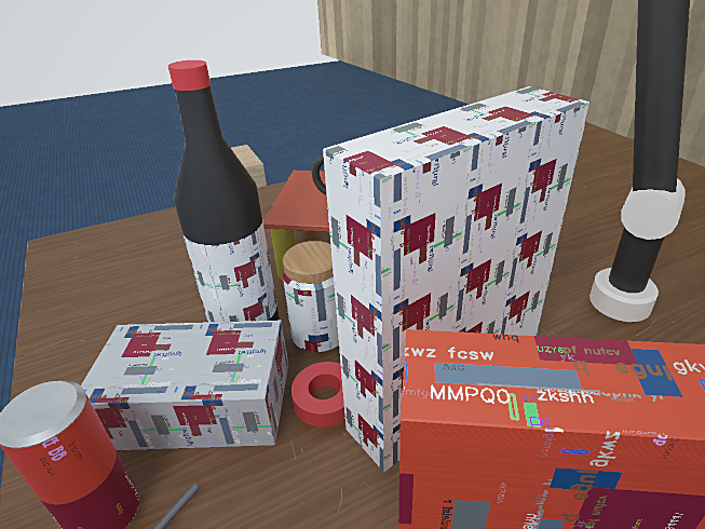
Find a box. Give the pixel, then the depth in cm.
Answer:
[443,238], 32.5 cm

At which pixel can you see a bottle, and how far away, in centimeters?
(219,209), 43.9 centimeters

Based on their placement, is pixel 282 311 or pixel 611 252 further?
pixel 611 252

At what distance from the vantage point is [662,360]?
0.765 ft

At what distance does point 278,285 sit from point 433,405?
452 mm

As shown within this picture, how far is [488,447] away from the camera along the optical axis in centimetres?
21.8

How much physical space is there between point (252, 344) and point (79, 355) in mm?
229

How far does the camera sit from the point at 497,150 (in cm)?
31.7

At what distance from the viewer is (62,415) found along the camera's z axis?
33.1cm

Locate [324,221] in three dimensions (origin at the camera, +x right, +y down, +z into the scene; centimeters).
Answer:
(-3.5, -5.3, 60.6)

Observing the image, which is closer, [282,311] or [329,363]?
[329,363]

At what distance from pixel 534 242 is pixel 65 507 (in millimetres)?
404

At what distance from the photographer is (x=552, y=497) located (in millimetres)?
235

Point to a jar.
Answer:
(311, 296)

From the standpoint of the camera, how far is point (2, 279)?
2032 mm

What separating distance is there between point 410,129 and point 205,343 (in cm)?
28.6

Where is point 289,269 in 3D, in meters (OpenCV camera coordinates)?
(-0.062, 0.005, 0.489)

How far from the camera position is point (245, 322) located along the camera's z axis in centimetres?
49.7

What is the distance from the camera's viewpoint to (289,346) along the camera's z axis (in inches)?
22.01

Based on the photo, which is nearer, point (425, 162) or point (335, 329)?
point (425, 162)
